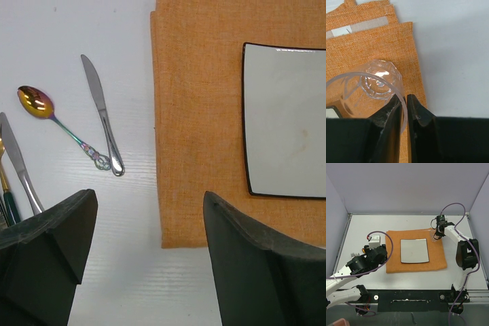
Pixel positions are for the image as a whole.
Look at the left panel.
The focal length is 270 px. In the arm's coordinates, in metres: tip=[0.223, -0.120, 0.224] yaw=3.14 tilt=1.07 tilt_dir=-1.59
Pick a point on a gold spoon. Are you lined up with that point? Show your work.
Gold spoon: pixel (39, 103)
Going straight down, the gripper lands at: (151, 206)
Gap right in the picture ≈ -0.155 m
Gap up in the picture ≈ 0.136 m
Picture right, in the arm's axes = (cos(yaw), sin(yaw)) = (cos(3.14), sin(3.14)) = (-1.000, 0.002)
Picture up, in the arm's axes = (-sin(yaw), cos(yaw)) = (-0.002, -1.000)
Move = gap right × picture right + gap up × picture up = -0.155 × (-1.000, 0.002) + 0.136 × (-0.002, -1.000) = (0.155, -0.136) m
Goal = tip + move = (0.223, -0.120) + (0.155, -0.136) = (0.378, -0.256) m
Distance to move = √(0.155² + (-0.136)²) = 0.206 m
Lined up (within 0.02 m)? 0.206 ≥ 0.02, so no
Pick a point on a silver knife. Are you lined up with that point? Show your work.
Silver knife: pixel (101, 112)
Going straight down, the gripper lands at: (151, 206)
Gap right in the picture ≈ -0.072 m
Gap up in the picture ≈ 0.131 m
Picture right, in the arm's axes = (cos(yaw), sin(yaw)) = (cos(3.14), sin(3.14)) = (-1.000, 0.002)
Picture up, in the arm's axes = (-sin(yaw), cos(yaw)) = (-0.002, -1.000)
Move = gap right × picture right + gap up × picture up = -0.072 × (-1.000, 0.002) + 0.131 × (-0.002, -1.000) = (0.072, -0.131) m
Goal = tip + move = (0.223, -0.120) + (0.072, -0.131) = (0.295, -0.251) m
Distance to move = √(0.072² + (-0.131)²) = 0.149 m
Lined up (within 0.02 m)? 0.149 ≥ 0.02, so no
